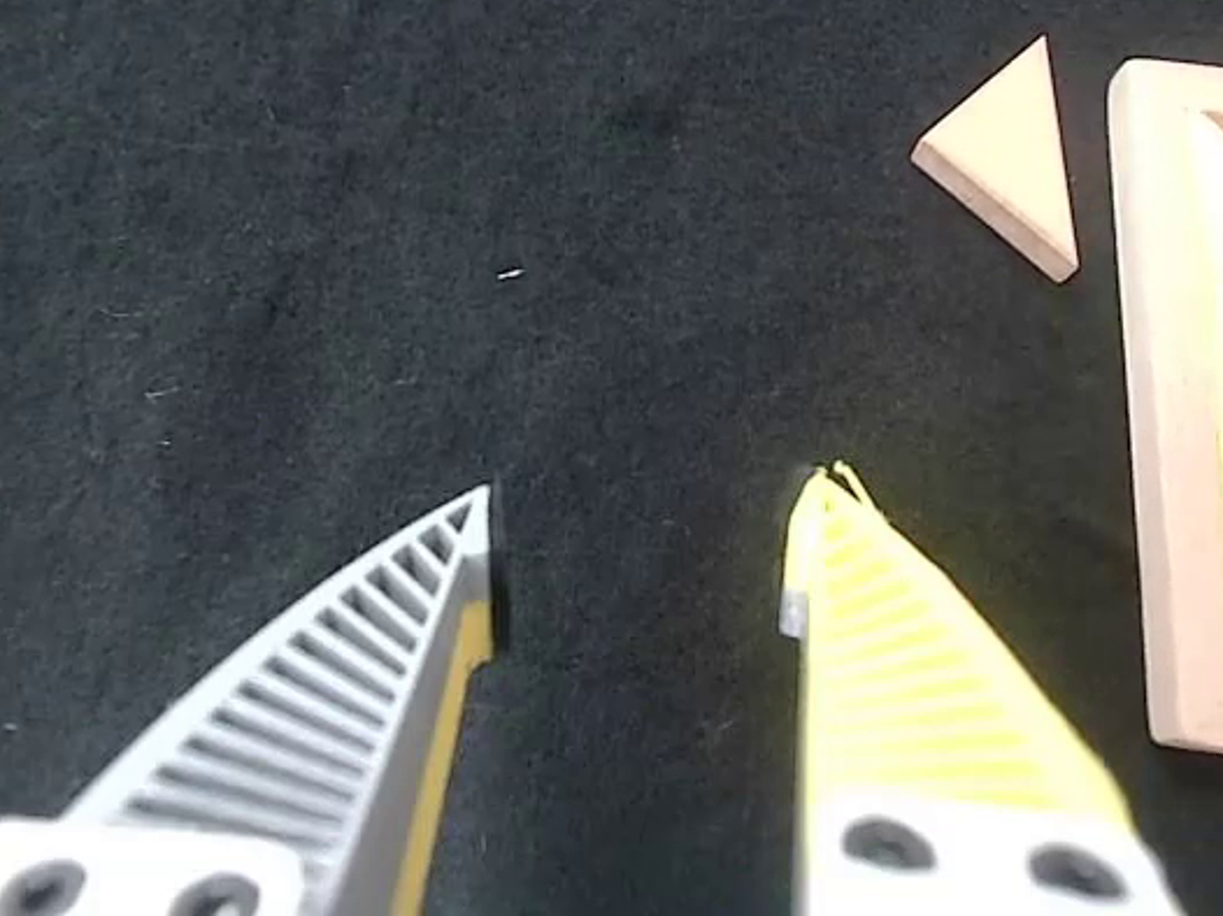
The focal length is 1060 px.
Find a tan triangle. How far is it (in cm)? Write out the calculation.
Pixel: (993, 154)
Edges: (931, 176), (1060, 158)
Span in pixels = √((1060 - 931)² + (176 - 158)²) = 130 px
Actual span ≈ 2.2 cm
Depth = focal length · actual span / span in pixels = 1060 · 2.2 / 130 = 17.9 cm
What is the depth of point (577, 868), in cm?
15.6
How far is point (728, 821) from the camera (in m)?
0.158
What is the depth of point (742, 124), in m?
0.198
